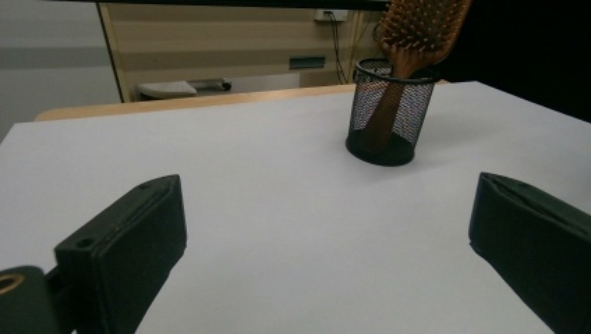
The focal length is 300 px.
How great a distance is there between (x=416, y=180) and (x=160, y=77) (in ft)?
4.381

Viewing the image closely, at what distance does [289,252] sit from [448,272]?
0.118 m

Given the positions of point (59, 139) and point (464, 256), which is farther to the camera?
point (59, 139)

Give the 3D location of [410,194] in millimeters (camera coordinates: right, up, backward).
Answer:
(113, -27, -299)

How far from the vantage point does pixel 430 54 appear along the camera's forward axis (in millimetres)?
319

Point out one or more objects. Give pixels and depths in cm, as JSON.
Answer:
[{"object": "distant cup", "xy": [389, 116], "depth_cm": 31.4}]

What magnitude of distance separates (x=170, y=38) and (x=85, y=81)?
37.9 cm

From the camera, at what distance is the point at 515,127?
1.506 feet

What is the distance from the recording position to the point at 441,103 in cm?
52.9

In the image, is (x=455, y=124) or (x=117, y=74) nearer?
(x=455, y=124)

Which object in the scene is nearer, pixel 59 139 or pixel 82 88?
pixel 59 139

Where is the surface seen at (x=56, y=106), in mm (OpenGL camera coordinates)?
(-953, 242, -1195)

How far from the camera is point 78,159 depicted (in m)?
0.309

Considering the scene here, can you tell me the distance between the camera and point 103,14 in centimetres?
113.6

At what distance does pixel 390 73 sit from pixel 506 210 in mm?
301

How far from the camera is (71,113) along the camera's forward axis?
43.8 cm

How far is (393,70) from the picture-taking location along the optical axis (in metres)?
0.339

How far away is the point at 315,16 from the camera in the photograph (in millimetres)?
1465
